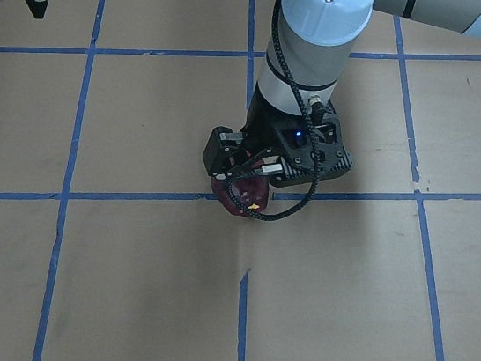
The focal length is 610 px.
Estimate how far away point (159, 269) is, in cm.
79.8
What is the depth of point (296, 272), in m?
0.802
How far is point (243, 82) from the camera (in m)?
0.944
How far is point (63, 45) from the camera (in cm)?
96.1
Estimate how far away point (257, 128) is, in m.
0.640
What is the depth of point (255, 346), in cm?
75.7
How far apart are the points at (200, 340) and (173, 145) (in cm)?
27.3
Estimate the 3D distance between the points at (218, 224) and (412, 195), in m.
0.274
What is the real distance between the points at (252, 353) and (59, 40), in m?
0.560
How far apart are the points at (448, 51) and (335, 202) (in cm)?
32.2
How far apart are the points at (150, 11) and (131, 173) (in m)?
0.287
